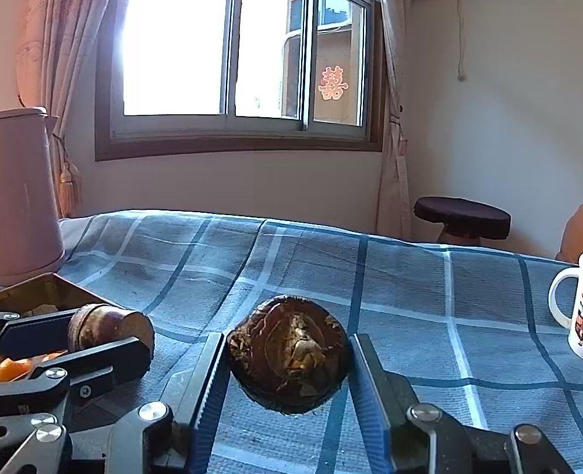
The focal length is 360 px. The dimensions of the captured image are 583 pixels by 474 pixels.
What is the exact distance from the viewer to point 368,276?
39.4 centimetres

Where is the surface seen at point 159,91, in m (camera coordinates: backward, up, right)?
(-1.282, 0.588, -0.526)

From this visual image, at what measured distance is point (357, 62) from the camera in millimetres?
2156

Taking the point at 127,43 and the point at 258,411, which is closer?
the point at 258,411

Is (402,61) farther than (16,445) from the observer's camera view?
Yes

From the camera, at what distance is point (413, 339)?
31.9 cm

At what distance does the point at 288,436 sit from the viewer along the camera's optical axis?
0.669 feet

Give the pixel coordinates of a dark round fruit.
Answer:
(289,362)

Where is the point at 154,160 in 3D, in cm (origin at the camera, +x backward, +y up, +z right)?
(-124.8, 28.8, -51.2)

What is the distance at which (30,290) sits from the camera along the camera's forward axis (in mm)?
285

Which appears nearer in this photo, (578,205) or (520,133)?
(578,205)

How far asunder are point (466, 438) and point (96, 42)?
133.4 cm

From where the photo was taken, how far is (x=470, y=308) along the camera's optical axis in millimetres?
353

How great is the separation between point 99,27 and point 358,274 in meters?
1.099

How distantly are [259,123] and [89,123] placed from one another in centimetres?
83.7

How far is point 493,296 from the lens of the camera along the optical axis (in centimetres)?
35.7

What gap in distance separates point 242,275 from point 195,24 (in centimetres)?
136.6

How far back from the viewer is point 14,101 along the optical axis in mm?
807
